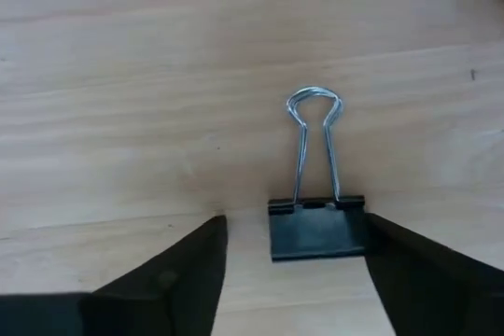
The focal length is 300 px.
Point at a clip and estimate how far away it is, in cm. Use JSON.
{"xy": [317, 227], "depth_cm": 10.2}
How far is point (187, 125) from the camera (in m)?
0.092
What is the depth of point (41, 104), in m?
0.088
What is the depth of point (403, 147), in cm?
9.7
